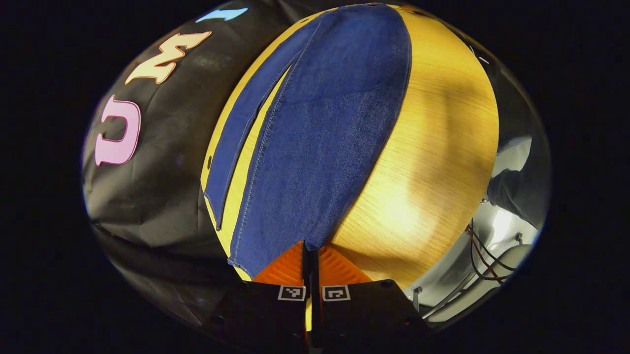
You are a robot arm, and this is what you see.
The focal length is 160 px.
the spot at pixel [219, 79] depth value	16.3 in.
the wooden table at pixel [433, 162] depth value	3.5 in.
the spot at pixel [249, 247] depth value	8.9 in.
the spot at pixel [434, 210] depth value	3.3 in.
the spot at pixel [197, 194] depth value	23.4 in.
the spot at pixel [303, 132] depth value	6.8 in.
